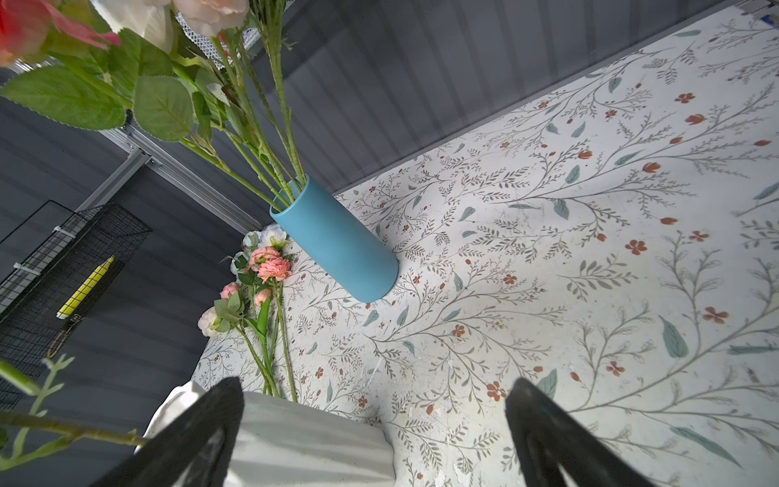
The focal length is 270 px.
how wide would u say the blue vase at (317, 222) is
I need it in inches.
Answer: 3.3 in
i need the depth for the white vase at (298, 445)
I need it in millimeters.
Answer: 224 mm
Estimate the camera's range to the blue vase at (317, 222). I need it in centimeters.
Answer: 35.4 cm
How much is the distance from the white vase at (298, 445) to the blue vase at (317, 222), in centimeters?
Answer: 22.1 cm
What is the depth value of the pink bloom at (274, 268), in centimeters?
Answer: 64.7 cm
